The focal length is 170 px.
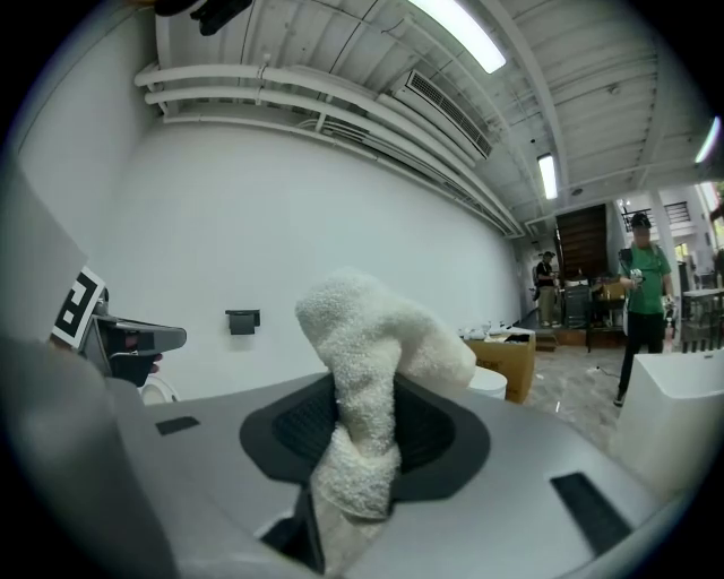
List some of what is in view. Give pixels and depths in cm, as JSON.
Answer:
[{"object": "cloth", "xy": [368, 338], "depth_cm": 9.9}]

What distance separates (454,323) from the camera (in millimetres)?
1895

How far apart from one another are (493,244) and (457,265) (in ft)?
5.863

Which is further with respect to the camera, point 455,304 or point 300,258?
point 455,304

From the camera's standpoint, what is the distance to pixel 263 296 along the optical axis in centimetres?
92.9

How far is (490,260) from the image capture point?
2.722 meters

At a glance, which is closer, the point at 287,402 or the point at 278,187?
the point at 287,402

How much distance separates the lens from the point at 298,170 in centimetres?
107.6

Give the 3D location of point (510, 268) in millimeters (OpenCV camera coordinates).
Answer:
(3646, -548, 3506)

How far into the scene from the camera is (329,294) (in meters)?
0.108

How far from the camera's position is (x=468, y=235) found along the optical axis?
2321 mm

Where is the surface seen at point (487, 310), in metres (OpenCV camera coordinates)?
(2.000, 0.330, 2.454)

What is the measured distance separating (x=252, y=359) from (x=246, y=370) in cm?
8.2

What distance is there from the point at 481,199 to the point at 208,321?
3.268m

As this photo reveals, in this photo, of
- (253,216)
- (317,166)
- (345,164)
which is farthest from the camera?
(345,164)

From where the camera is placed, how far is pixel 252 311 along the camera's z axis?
0.828 m

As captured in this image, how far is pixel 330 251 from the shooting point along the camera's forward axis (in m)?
1.181

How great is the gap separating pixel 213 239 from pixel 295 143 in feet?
3.263
